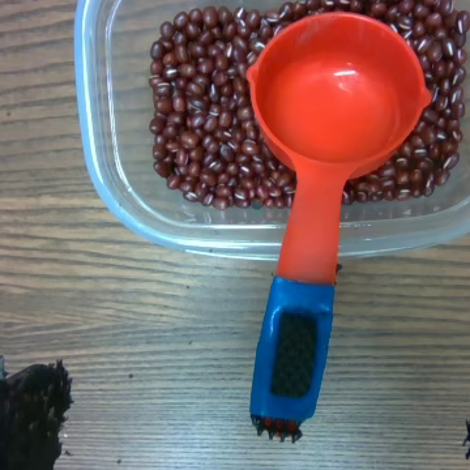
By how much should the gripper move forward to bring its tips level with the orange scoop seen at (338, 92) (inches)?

approximately 4 in

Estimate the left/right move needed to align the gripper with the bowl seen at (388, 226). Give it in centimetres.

right: 4 cm

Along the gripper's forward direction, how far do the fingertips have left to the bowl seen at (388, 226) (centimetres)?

approximately 7 cm

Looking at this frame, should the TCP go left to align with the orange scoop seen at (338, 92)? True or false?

false

